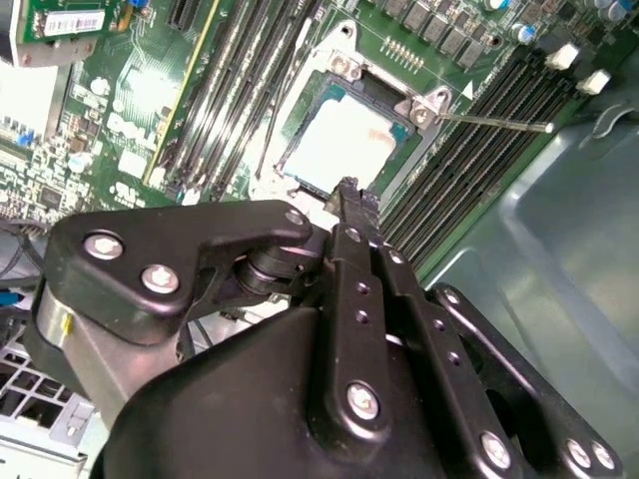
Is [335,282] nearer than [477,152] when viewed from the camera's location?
Yes

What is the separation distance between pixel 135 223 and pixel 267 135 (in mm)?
133

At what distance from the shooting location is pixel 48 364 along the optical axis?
0.257 feet

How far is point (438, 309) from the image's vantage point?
0.10m

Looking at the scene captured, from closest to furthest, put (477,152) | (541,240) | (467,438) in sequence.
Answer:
1. (467,438)
2. (541,240)
3. (477,152)

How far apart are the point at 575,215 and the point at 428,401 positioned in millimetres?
142

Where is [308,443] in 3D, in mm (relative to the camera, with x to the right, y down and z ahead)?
(-1, 31, 59)

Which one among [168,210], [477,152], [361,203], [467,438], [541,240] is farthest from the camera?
[477,152]

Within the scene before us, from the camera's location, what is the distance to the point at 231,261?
10.1 cm

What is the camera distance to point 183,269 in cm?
7.5

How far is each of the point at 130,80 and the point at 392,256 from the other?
0.16 m

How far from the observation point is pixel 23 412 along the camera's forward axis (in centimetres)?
22.3

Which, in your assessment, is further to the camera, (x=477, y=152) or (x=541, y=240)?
(x=477, y=152)

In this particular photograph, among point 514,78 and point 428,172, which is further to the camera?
point 428,172

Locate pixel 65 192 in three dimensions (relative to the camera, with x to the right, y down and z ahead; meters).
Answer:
(-0.146, -0.026, 0.227)

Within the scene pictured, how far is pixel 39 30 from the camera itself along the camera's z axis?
127mm

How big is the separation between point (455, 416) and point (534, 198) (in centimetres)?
16.9

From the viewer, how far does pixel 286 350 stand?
0.243 feet

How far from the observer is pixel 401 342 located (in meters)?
0.10

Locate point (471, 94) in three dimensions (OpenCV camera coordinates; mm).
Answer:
(76, -70, 194)

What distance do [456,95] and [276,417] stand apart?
181 millimetres

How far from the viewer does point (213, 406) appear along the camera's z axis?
5.7 cm

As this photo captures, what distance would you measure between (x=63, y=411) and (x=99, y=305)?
223 mm
